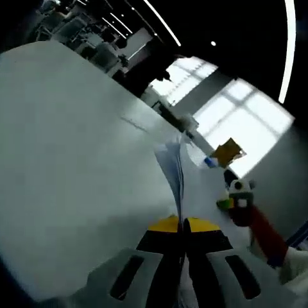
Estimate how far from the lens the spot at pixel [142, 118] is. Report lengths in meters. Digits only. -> 0.62
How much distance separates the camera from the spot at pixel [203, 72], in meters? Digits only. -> 3.13
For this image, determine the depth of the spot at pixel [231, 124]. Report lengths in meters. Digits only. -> 2.39
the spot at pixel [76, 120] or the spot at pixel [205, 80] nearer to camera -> spot at pixel [76, 120]
